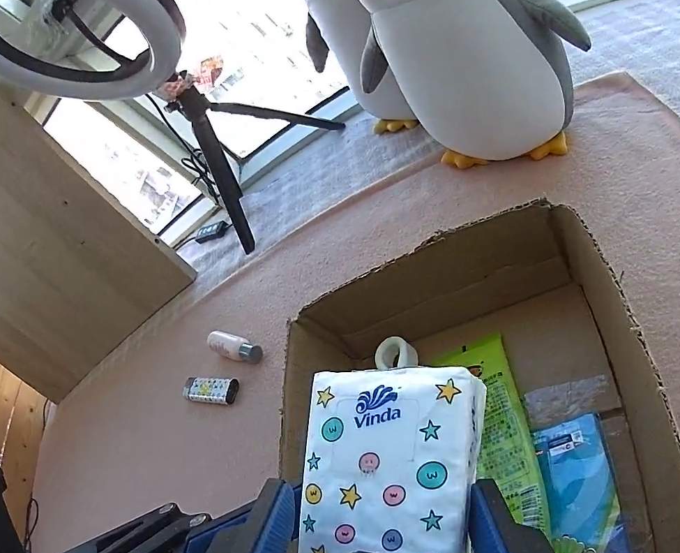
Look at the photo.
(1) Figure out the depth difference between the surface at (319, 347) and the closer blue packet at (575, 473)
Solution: I'd say 10 cm.
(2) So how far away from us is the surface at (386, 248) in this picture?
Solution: Looks like 34 cm.
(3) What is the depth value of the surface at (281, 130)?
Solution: It's 59 cm away.
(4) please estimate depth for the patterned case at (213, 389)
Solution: I'd estimate 37 cm.
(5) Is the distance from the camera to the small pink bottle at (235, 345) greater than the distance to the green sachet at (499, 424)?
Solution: Yes
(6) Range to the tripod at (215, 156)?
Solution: 46 cm.
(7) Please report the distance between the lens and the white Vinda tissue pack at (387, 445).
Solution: The camera is 11 cm from the white Vinda tissue pack at (387, 445).
